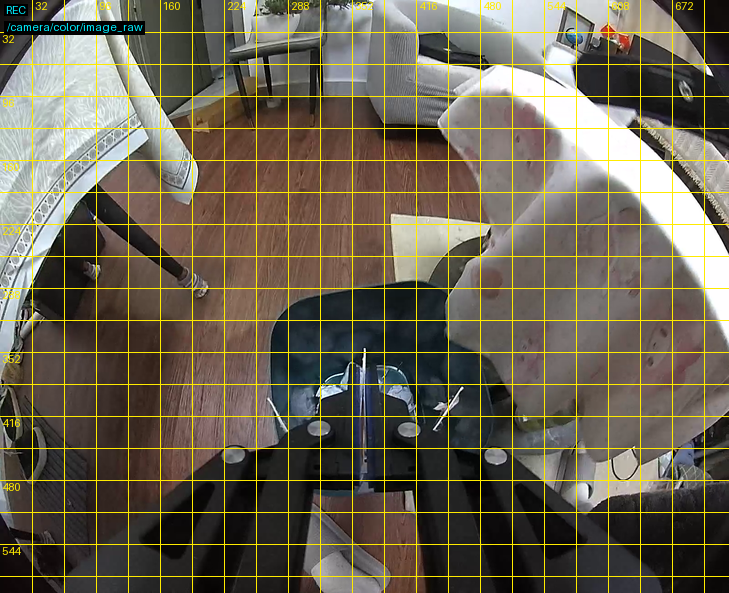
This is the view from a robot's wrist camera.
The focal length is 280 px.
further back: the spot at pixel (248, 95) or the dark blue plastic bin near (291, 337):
the spot at pixel (248, 95)
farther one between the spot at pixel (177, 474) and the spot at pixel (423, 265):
the spot at pixel (423, 265)
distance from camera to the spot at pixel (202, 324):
598 mm
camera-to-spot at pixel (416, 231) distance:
762 mm
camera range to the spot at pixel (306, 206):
801 mm
